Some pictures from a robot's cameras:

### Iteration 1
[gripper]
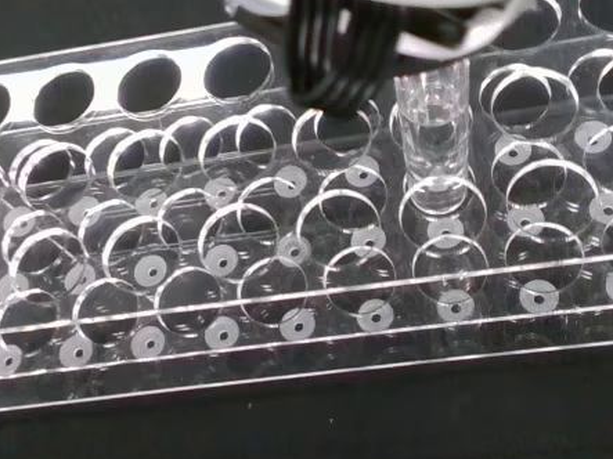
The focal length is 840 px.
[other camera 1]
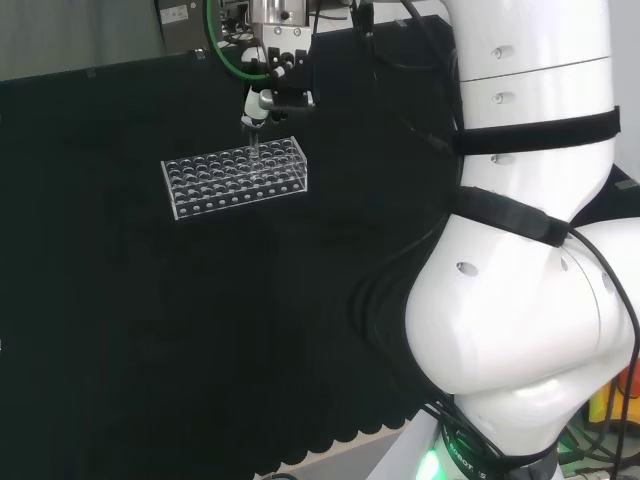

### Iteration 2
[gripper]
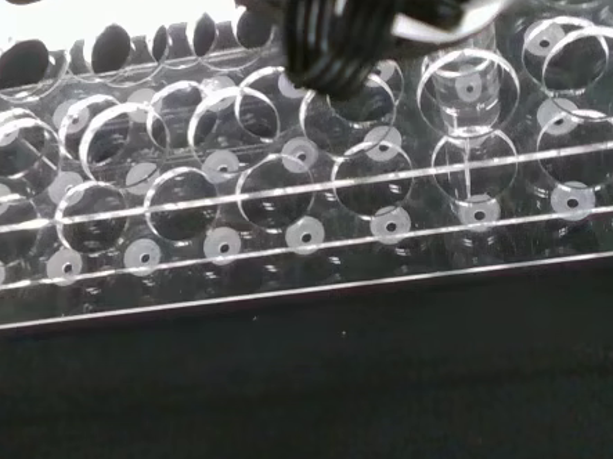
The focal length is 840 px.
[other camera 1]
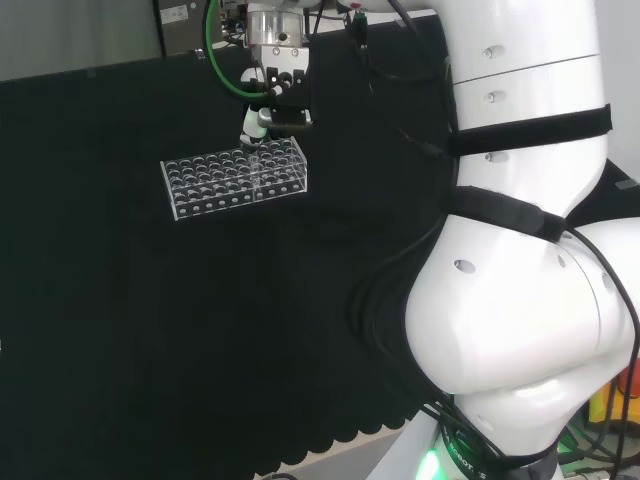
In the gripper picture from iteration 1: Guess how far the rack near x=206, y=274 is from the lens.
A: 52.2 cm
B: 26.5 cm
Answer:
B
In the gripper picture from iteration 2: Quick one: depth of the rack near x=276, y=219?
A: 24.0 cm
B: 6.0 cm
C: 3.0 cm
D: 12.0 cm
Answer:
A
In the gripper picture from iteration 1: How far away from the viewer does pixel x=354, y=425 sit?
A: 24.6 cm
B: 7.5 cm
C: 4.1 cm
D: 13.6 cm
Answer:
A
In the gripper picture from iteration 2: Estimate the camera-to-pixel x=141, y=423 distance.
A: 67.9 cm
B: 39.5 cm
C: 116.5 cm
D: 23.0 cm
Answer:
D
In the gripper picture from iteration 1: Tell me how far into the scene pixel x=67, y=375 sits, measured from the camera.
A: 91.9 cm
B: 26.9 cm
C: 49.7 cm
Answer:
B
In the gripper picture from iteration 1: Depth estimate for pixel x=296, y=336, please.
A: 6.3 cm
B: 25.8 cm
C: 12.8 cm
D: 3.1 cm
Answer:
B
